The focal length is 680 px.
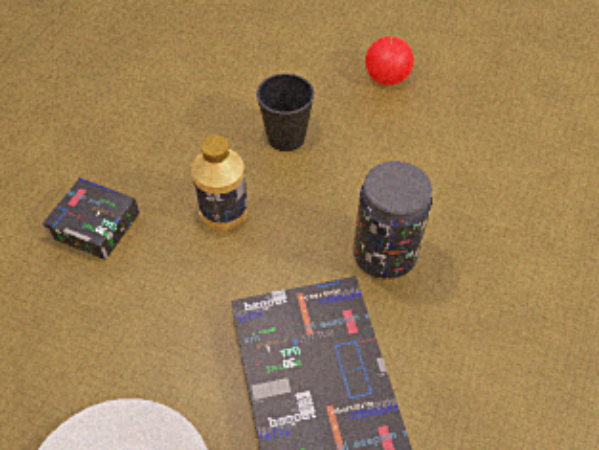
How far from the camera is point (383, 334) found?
2.444ft

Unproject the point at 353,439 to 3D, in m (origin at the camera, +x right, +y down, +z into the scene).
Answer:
(0.052, 0.206, 0.651)

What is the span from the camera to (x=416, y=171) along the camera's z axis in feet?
2.339

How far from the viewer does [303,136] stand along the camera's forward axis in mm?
891

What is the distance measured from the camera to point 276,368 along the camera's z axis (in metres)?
0.693

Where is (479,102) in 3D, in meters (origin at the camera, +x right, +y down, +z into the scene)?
(0.253, -0.172, 0.955)

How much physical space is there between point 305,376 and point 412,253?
0.594ft

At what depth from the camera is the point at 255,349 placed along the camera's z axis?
27.79 inches

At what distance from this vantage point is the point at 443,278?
0.787 meters

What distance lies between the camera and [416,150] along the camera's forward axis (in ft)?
2.961

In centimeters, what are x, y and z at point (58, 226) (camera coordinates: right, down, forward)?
(-27.9, 0.2, 79.0)

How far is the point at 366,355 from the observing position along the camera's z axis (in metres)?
0.702

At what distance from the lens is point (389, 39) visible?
939 mm
